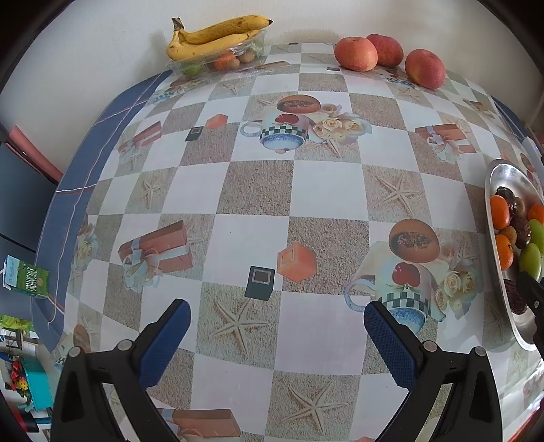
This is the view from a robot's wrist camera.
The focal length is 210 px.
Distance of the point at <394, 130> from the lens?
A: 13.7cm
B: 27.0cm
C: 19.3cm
C
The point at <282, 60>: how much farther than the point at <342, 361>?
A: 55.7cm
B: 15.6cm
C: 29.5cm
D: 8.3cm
B
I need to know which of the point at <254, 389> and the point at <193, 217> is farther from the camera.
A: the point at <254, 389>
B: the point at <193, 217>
B
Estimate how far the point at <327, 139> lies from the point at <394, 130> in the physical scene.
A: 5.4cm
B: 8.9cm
B
